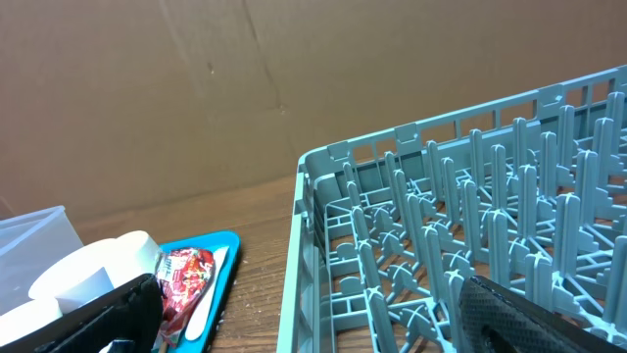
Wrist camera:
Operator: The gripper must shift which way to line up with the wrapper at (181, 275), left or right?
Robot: left
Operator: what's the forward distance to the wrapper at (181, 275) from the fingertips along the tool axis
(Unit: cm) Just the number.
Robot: 22.6
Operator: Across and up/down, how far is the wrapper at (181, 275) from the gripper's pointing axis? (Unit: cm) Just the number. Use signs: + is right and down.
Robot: -15.8, 19.8
